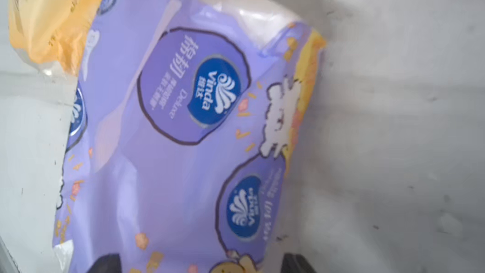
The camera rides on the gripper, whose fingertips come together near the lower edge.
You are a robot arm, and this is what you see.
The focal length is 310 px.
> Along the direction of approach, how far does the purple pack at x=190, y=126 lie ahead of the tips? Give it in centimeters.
~3.5 centimeters
